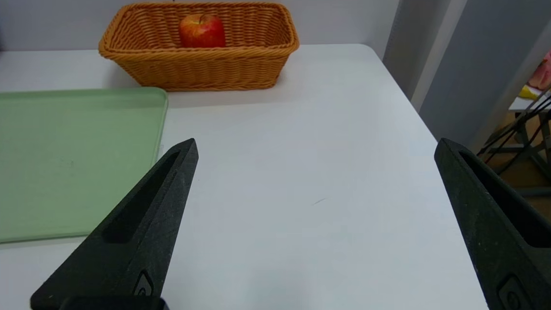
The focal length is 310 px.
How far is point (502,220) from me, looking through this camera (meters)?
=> That's 0.075 m.
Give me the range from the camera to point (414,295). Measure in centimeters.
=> Roughly 29.7 cm.
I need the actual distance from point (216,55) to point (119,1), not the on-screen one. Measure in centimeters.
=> Straight line: 26.8 cm.
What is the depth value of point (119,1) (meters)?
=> Roughly 0.576 m.
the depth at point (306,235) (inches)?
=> Depth: 13.5 in.
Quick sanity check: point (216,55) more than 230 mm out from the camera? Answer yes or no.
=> Yes.
